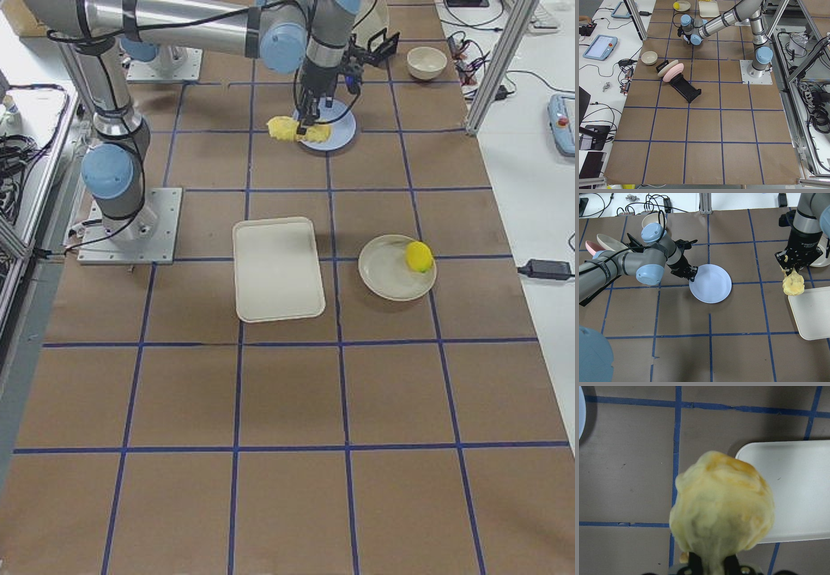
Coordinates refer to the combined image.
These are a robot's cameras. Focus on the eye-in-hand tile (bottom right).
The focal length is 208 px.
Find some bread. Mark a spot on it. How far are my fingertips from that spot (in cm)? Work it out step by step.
Where the fingertips would meet: pixel (710, 554), depth ≈ 16.0 cm
Bread: pixel (723, 505), depth ≈ 13.8 cm
Ahead = object depth − fingertip depth = 13.8 − 16.0 = -2.2 cm
Right of the fingertips ≈ 0.7 cm
Down from the fingertips ≈ -4.0 cm
Straight-line distance = √(ahead² + right² + down²) = √((-2.2)² + 0.7² + (-4.0)²) = 4.6 cm
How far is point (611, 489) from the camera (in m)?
0.395
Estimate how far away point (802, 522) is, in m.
0.450
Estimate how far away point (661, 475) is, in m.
0.390
